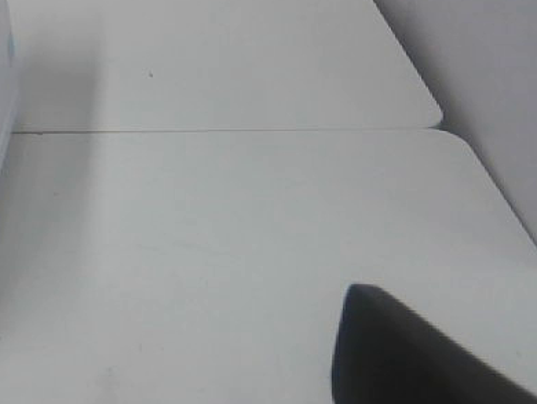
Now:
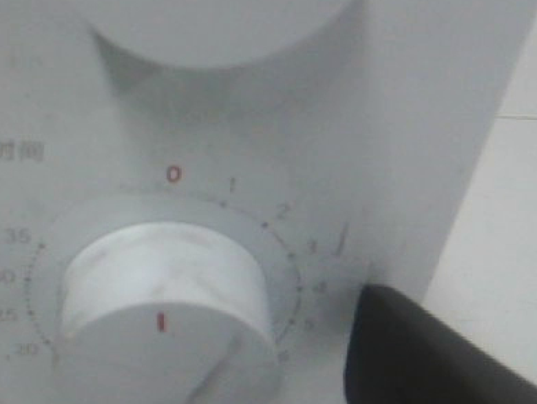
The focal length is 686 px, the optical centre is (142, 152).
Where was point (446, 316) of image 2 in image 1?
[93, 247]
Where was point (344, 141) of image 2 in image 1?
out of view
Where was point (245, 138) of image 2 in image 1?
out of view
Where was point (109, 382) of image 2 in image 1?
out of view
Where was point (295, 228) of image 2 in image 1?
out of view
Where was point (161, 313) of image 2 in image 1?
out of view
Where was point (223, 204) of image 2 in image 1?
out of view
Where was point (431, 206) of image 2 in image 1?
out of view
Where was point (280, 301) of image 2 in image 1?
out of view
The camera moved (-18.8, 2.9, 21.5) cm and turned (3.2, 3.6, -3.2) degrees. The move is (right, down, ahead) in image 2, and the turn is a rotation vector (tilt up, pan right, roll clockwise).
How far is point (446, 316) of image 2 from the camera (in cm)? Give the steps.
Match in image 1: (93, 247)
Lens distortion: small
Corrected for the turn = (93, 247) rotated by (-3.2, -3.6, 3.2) degrees = (42, 283)
Shift in x = 42 − 446 = -404 px
Pixels from centre = 42 − 142 = -100 px
Depth = (focal length × move right − pixels from centre × move ahead) / shift = (686 × (-18.8) − (-100) × 21.5) / (-404) = (-12896.8 − (-2150)) / (-404) = -10746.8 / (-404) = 26.6 cm
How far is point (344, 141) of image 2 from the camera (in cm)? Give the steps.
Match in image 1: out of view, so can't triangulate
Depth by eye ≈ 10.1 cm
